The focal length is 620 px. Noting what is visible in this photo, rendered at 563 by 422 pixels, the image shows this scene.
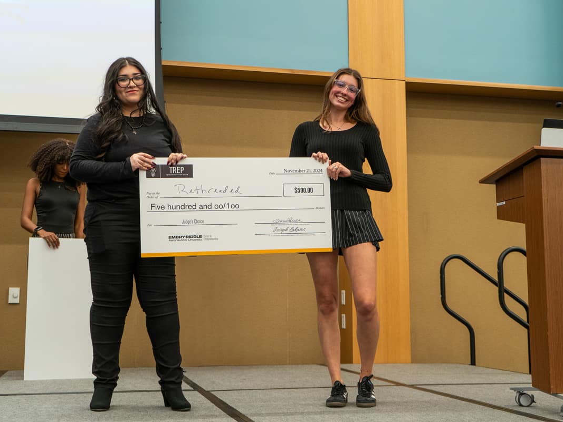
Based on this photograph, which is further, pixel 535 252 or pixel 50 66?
pixel 50 66

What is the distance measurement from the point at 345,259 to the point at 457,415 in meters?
0.70

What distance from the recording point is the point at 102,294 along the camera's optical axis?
2228mm

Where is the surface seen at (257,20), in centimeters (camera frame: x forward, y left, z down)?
(445, 17, -137)

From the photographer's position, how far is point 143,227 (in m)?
2.18

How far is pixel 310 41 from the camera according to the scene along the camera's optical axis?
4.52 meters

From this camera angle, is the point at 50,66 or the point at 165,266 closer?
the point at 165,266

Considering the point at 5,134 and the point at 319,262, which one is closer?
the point at 319,262

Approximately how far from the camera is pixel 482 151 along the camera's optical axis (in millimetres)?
4997

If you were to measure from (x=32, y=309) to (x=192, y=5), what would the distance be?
2.34m

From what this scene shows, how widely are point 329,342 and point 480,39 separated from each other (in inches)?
130

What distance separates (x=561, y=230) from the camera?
2.13 meters

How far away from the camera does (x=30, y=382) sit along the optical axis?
10.2 feet

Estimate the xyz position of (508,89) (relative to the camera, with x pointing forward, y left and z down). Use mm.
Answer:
(4863, -1764, -940)

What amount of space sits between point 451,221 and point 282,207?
2.90 metres

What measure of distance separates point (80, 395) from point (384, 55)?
3.20 metres

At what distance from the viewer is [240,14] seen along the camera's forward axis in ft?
14.5

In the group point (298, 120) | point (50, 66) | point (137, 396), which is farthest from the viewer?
point (298, 120)

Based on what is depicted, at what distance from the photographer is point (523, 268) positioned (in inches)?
195

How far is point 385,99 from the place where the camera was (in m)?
4.57

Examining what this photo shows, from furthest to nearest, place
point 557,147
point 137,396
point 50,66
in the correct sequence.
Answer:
point 50,66 → point 137,396 → point 557,147

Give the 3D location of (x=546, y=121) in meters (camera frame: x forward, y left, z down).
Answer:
(2.37, -1.00, -0.34)

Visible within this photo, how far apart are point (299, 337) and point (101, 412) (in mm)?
2432
